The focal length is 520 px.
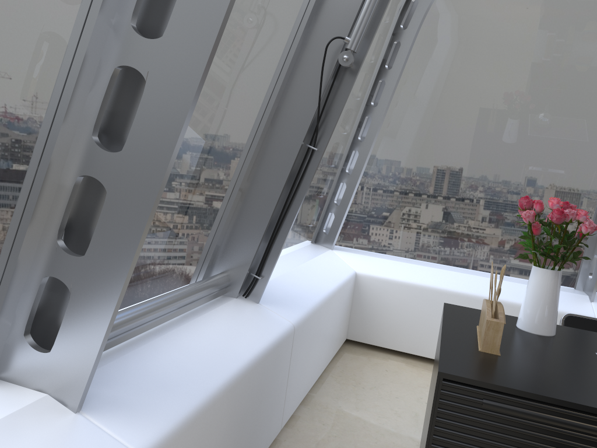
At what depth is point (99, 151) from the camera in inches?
51.9

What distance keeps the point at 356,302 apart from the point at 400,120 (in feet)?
5.08

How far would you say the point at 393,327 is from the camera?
421 centimetres

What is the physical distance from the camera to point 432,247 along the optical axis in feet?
14.9

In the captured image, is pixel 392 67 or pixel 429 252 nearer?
pixel 392 67

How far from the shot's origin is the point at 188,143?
1.94m

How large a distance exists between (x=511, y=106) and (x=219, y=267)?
8.72 feet

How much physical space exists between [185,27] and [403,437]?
8.33 feet

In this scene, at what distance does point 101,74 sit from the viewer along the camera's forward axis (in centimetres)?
130

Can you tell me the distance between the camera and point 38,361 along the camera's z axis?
1.42m

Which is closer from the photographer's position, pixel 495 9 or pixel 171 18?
pixel 171 18

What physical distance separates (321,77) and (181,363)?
54.5 inches

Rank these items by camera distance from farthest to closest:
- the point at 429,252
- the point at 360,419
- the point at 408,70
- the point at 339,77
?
the point at 429,252
the point at 408,70
the point at 360,419
the point at 339,77

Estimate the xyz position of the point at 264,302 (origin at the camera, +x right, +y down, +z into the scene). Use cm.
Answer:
(-18, 42, 275)

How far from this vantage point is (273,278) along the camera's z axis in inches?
126

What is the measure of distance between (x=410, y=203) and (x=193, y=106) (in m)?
3.45

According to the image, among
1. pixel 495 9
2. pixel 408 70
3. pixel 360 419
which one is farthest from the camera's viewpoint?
pixel 408 70

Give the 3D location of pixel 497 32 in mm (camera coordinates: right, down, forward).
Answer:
(1463, -1407, 3809)

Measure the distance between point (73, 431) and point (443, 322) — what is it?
150 centimetres

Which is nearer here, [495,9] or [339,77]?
[339,77]

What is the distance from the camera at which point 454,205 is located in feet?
14.3

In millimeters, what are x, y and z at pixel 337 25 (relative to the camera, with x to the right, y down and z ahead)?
(182, -916, 2385)

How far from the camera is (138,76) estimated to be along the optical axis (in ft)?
4.47
